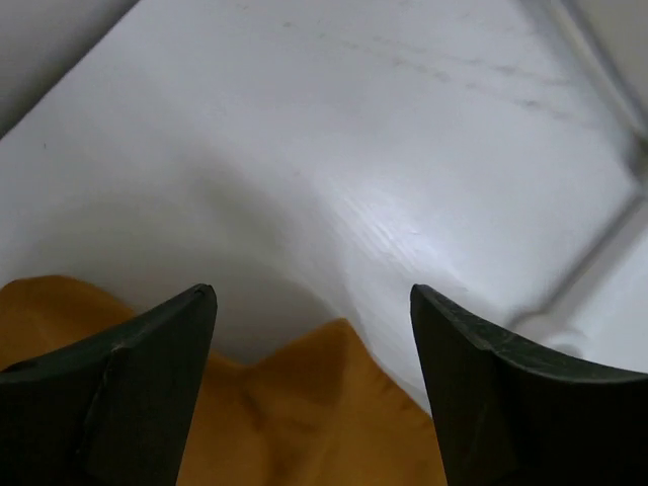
What's the depth of point (161, 112) in this frame? Answer: 8.8 inches
How far off is point (267, 158) from whoever took this picture? Answer: 9.4 inches
More than 7.1 inches between the camera and point (487, 214)? Return a boolean. Answer: true
Straight-line distance, point (267, 158) to point (376, 239)? Answer: 3.4 inches
